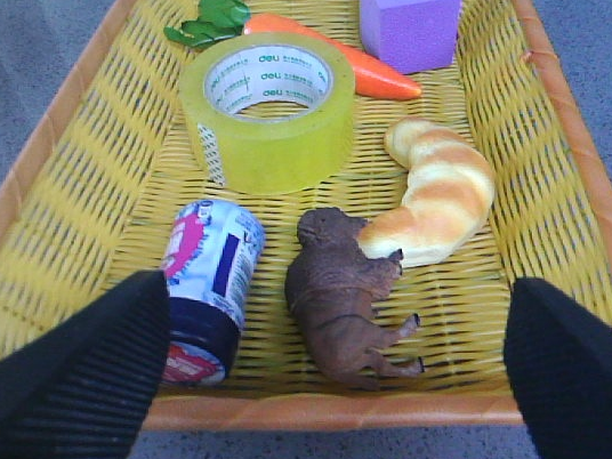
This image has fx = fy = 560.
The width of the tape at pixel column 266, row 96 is 10.0 cm.
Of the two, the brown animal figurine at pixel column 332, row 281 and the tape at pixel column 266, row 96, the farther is the tape.
